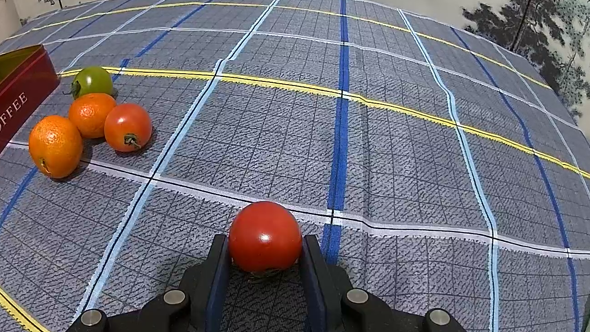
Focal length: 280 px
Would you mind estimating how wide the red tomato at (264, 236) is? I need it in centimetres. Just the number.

2.8

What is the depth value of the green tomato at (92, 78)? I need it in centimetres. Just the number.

18.1

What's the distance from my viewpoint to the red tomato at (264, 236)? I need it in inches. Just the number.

4.1

